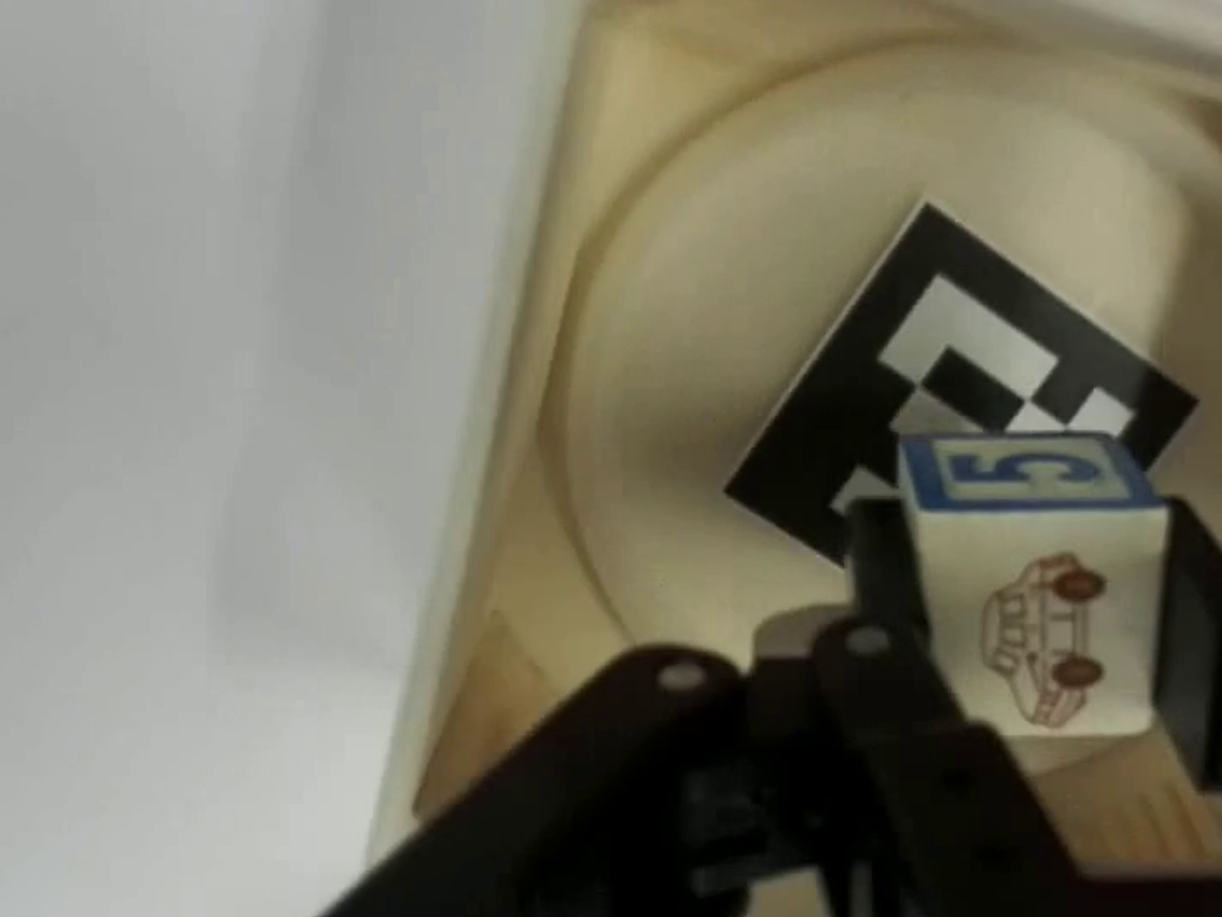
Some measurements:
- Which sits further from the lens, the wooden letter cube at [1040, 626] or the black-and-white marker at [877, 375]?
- The black-and-white marker is the farther one.
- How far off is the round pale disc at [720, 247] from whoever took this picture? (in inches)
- 7 in, roughly.
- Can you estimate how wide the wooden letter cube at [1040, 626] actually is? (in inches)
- Roughly 1 in.
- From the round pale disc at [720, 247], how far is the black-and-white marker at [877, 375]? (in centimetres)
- Looks like 3 cm.
